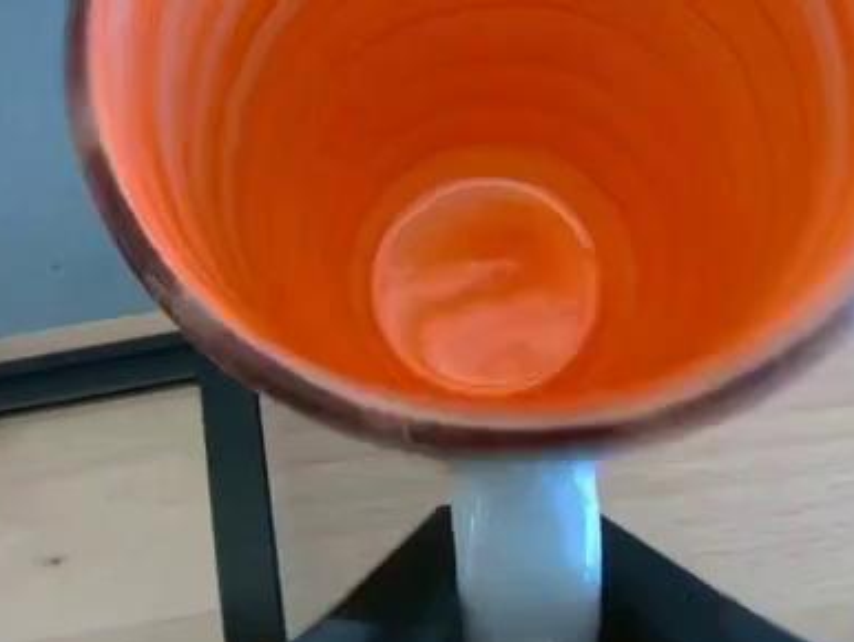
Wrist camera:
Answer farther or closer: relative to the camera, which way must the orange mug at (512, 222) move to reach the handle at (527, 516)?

Closer.

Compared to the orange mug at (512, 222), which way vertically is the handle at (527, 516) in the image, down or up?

Down.

